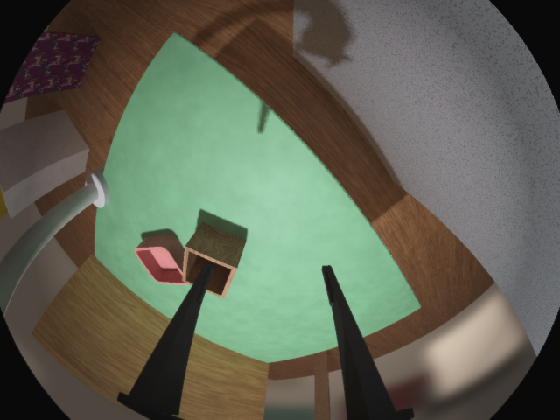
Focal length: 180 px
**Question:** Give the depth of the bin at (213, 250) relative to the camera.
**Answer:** The camera is separated from the bin at (213, 250) by 0.267 m.

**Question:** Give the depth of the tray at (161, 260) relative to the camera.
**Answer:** The camera is separated from the tray at (161, 260) by 0.367 m.

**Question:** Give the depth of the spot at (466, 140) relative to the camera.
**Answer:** The camera is separated from the spot at (466, 140) by 0.200 m.

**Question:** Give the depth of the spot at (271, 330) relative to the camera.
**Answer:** The camera is separated from the spot at (271, 330) by 0.490 m.

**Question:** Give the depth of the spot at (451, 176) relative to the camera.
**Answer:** The camera is separated from the spot at (451, 176) by 0.330 m.

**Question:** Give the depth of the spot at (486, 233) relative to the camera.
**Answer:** The camera is separated from the spot at (486, 233) by 0.260 m.

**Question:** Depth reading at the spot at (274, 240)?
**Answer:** The z-distance from the camera to the spot at (274, 240) is 0.316 m.

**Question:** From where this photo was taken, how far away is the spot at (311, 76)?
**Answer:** In camera coordinates, the spot at (311, 76) has a depth of 0.774 m.

